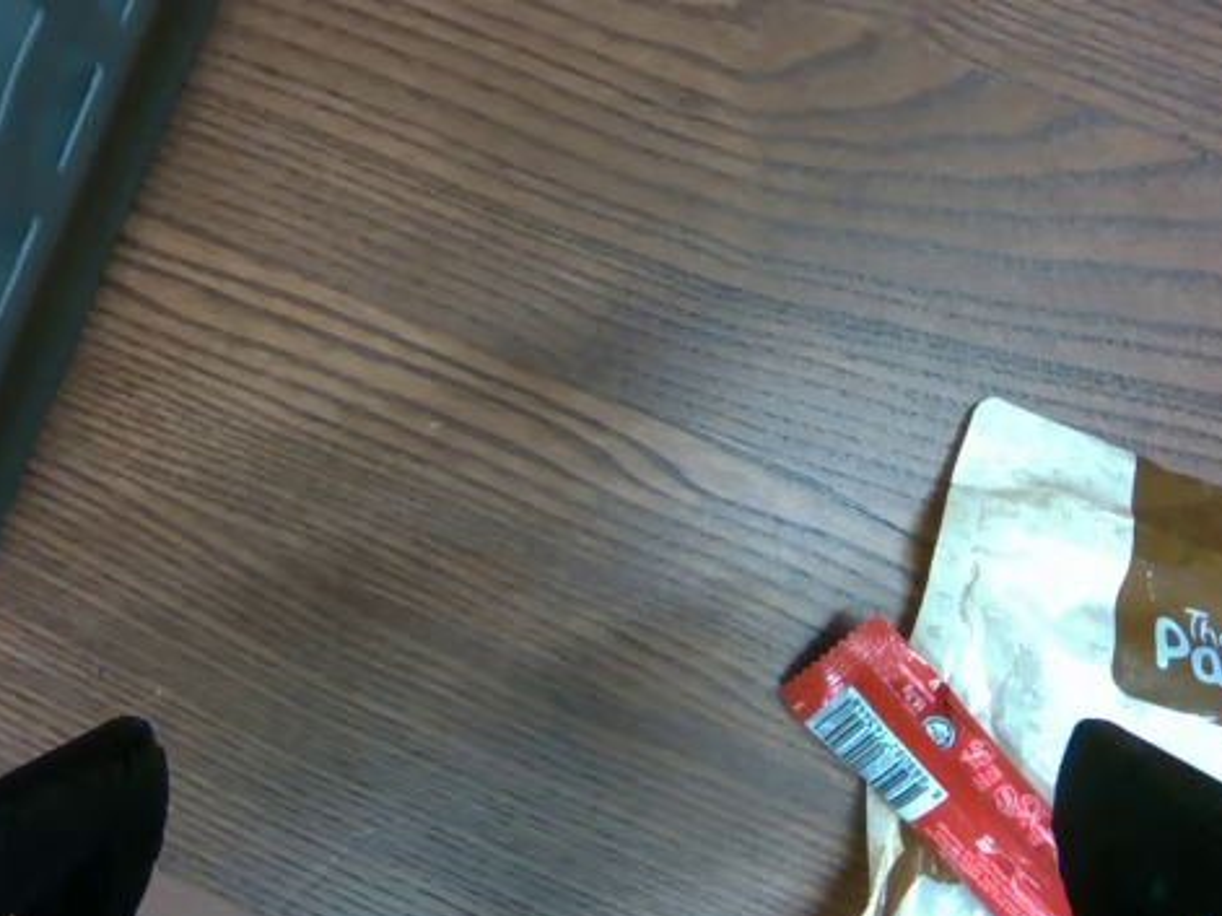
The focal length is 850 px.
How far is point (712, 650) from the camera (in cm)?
22.1
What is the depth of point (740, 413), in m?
0.224
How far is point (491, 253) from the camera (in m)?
0.229
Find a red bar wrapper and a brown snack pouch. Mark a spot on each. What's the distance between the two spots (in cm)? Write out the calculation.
Red bar wrapper: at (870, 699), depth ≈ 20.6 cm
Brown snack pouch: at (1153, 600), depth ≈ 20.5 cm
Difference across the image ≈ 7.3 cm
Depth difference = 20.6 - 20.5 = 0.1 cm
Total distance = √(difference across the image² + depth difference²) = √(7.3² + 0.1²) = 7.3 cm
